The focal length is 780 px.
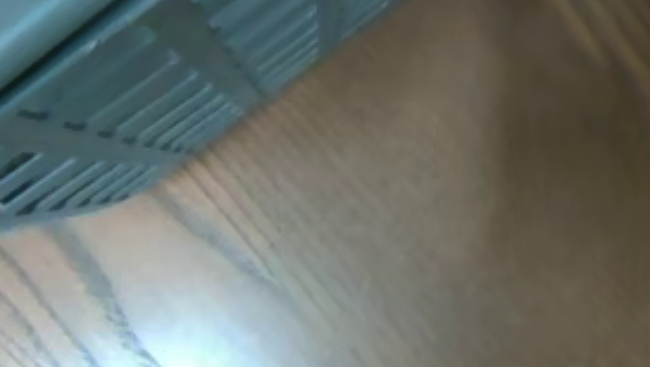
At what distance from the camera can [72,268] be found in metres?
0.364

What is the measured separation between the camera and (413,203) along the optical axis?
0.356m

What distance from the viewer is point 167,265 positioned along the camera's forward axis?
0.361 meters

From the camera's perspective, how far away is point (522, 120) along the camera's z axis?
35.5 centimetres

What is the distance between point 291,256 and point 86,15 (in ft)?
0.901

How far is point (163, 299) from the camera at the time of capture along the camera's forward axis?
36.0cm

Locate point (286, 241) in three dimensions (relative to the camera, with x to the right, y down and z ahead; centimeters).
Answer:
(-1.6, 2.7, 35.8)

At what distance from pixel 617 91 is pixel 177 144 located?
203 mm

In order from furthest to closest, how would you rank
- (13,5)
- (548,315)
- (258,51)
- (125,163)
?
1. (548,315)
2. (125,163)
3. (258,51)
4. (13,5)

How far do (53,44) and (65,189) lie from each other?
147 mm

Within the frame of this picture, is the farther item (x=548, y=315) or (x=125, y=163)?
(x=548, y=315)

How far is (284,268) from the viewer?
35.8 centimetres

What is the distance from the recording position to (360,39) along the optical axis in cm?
36.3

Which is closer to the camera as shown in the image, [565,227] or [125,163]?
[125,163]

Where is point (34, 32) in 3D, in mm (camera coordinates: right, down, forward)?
(-30, -16, 87)

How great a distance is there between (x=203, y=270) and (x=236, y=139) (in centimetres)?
6.1

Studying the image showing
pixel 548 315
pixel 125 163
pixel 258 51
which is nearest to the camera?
pixel 258 51

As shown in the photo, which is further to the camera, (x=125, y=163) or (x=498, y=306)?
(x=498, y=306)

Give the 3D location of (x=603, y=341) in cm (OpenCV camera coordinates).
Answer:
(13.1, 7.4, 34.5)

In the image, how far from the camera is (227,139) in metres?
0.364

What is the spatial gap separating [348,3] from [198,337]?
17.4 cm

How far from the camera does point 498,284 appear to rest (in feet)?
1.150

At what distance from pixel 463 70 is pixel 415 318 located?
117mm
